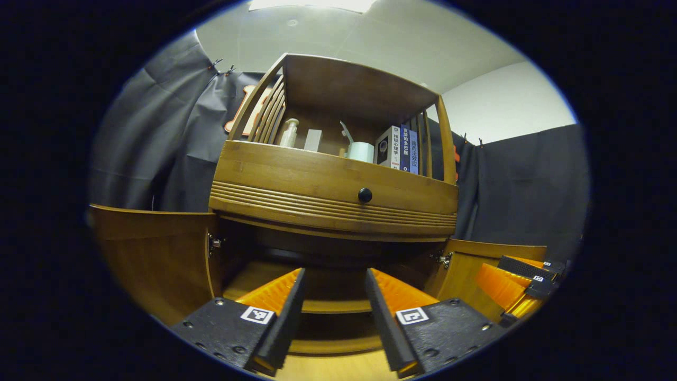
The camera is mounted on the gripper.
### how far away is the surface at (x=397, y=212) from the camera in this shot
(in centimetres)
29.4 cm

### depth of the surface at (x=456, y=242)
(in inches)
12.1 in

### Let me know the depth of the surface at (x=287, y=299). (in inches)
3.2 in

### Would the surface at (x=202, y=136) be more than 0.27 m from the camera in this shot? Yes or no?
yes

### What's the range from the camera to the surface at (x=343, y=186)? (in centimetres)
27.9 cm

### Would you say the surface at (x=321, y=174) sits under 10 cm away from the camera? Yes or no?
no

